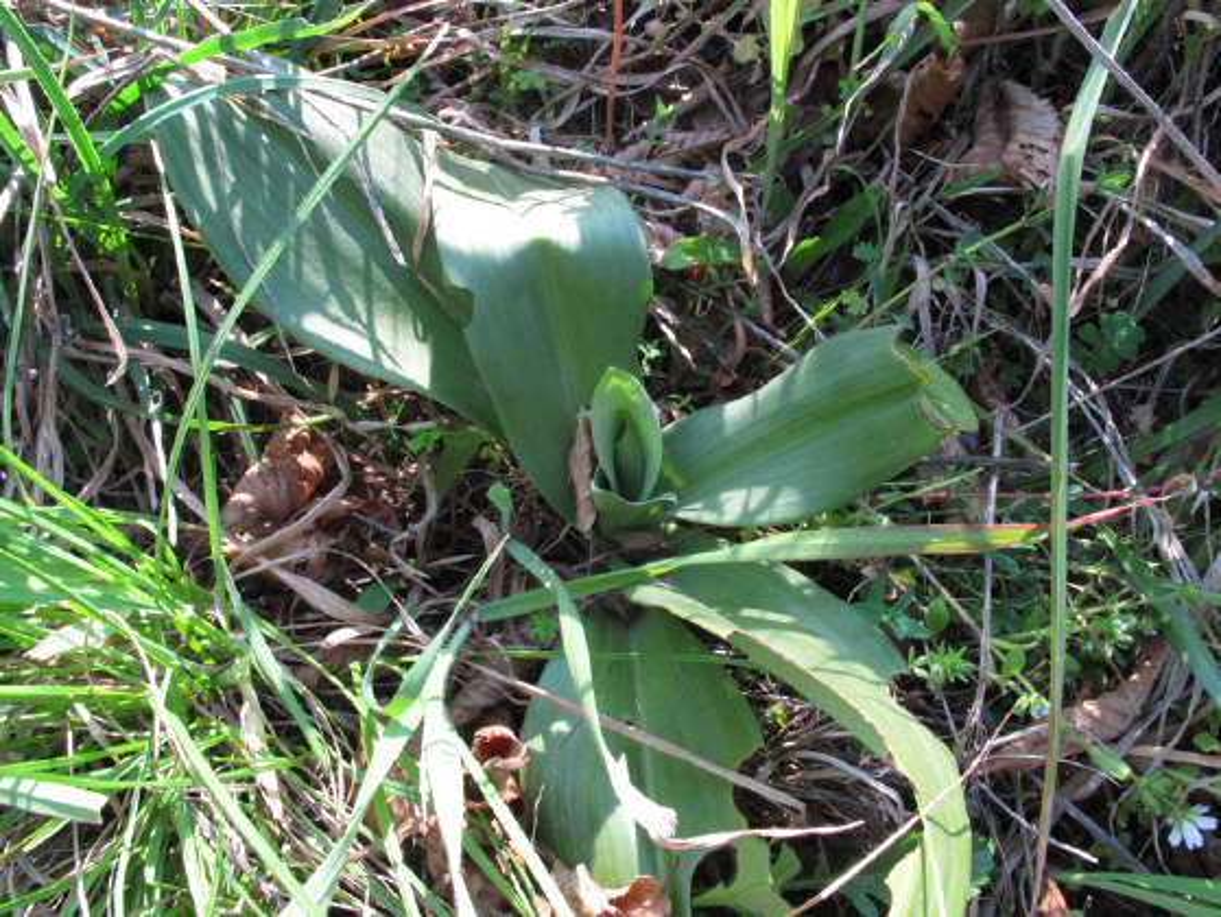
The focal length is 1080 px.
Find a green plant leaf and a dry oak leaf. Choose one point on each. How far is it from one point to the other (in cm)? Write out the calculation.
Green plant leaf: pixel (540, 300), depth ≈ 31.7 cm
Dry oak leaf: pixel (1091, 717), depth ≈ 34.0 cm
Gap across the image ≈ 21.3 cm
Depth gap = 34.0 − 31.7 = 2.3 cm
Straight-line distance = √(gap across the image² + depth gap²) = √(21.3² + 2.3²) = 21.4 cm
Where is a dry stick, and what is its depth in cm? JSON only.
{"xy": [986, 597], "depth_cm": 33.4}
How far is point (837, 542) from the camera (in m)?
0.278
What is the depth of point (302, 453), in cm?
36.3
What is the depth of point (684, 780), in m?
0.297
